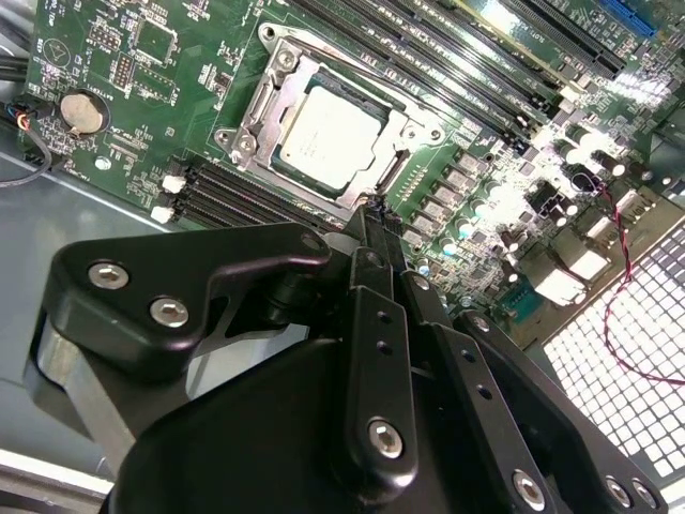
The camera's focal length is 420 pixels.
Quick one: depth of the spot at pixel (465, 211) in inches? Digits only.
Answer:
9.4
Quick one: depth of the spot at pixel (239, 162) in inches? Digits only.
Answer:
8.8
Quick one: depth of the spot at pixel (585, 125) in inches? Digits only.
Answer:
8.3
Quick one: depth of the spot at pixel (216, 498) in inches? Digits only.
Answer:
2.1
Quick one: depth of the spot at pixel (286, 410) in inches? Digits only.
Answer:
2.7
